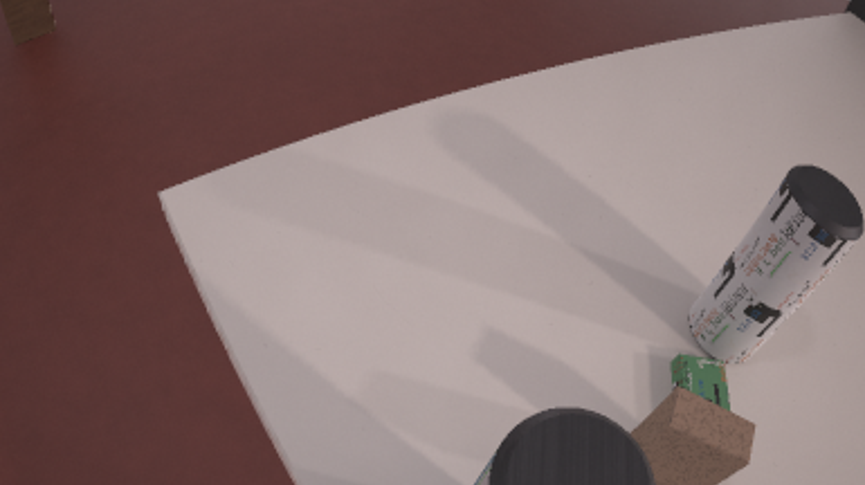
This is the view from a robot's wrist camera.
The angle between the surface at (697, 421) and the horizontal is 1 deg.
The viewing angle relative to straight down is 41 deg.
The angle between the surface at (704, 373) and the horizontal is 0 deg.
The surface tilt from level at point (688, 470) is 90 deg.
